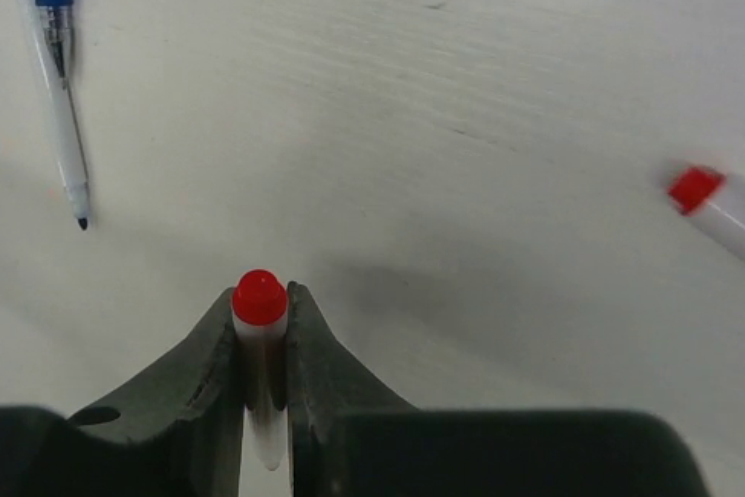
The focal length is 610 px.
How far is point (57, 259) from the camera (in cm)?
23.7
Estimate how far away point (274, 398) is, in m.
0.130
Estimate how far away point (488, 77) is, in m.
0.124
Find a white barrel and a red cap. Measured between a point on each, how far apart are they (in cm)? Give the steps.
White barrel: pixel (725, 205), depth ~ 10.5 cm
Red cap: pixel (260, 300), depth ~ 11.4 cm
Offset in the image plane ~ 8.4 cm
Depth offset = 11.4 - 10.5 = 0.9 cm
Straight-line distance = sqrt(offset in the image plane**2 + depth offset**2) = sqrt(8.4**2 + 0.9**2) = 8.4 cm
